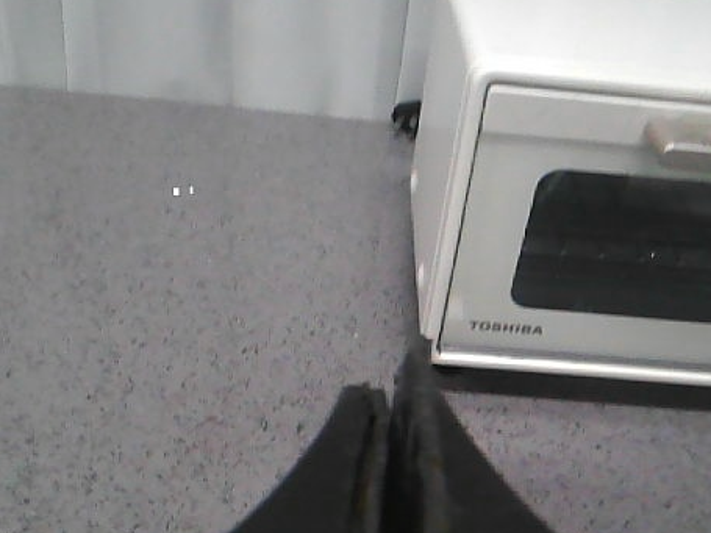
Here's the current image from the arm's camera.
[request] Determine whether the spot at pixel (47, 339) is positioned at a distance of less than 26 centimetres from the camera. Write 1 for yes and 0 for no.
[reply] 0
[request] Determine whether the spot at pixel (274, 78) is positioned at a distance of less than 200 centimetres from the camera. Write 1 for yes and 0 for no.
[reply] 1
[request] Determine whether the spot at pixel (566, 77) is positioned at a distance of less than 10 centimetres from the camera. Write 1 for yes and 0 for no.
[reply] 0
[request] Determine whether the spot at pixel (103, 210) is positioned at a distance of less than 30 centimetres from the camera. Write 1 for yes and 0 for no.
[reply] 0
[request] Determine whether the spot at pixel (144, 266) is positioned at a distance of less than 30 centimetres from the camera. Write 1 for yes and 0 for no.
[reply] 0
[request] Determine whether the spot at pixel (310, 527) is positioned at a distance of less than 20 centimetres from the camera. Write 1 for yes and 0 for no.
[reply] 1
